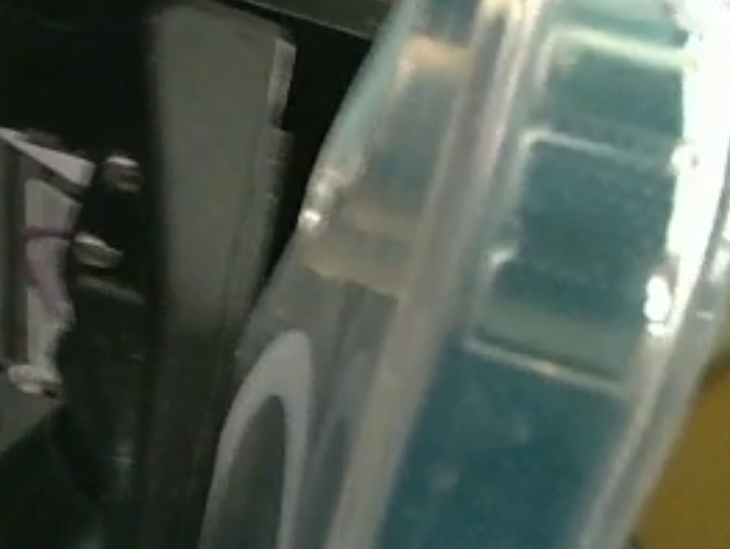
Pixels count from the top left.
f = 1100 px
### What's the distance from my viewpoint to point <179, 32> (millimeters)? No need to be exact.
approx. 140 mm

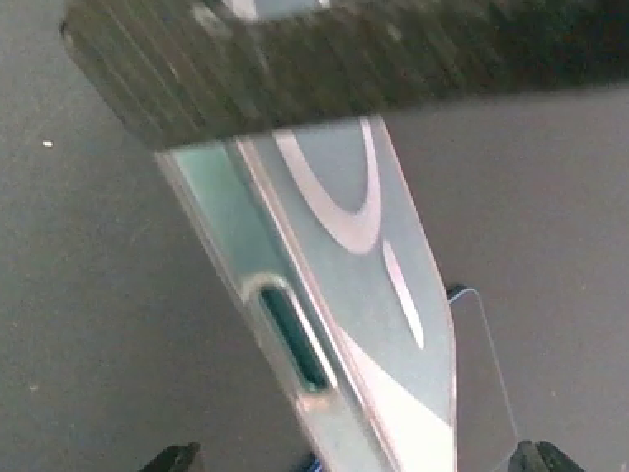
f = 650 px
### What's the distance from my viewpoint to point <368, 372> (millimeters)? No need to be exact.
approx. 88 mm

